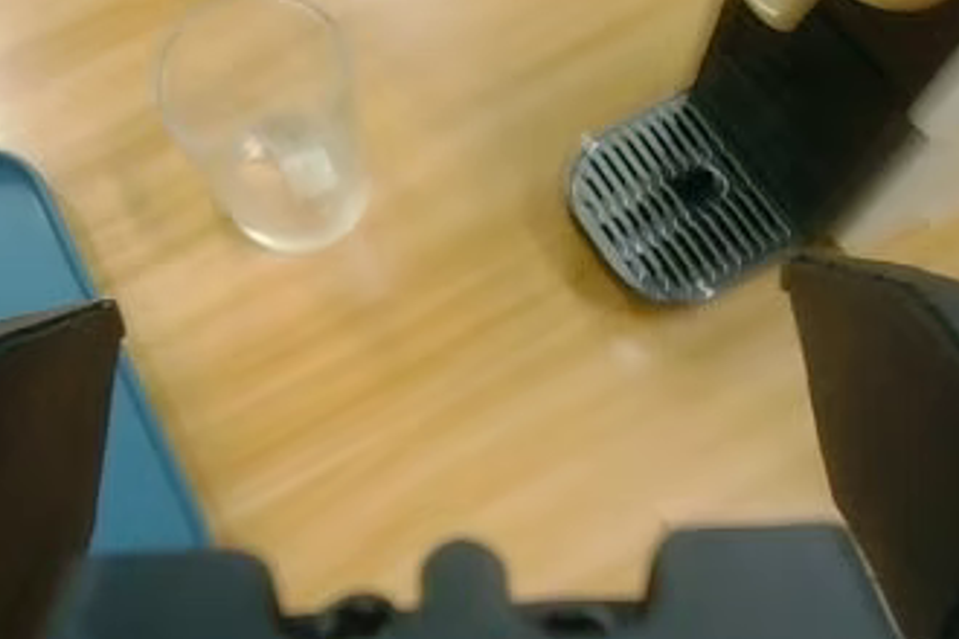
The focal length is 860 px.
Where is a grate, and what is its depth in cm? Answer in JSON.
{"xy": [672, 210], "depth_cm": 35.5}
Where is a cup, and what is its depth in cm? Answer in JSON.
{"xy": [254, 76], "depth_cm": 39.3}
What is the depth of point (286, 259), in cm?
38.1
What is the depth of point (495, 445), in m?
0.353
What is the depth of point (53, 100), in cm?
40.9
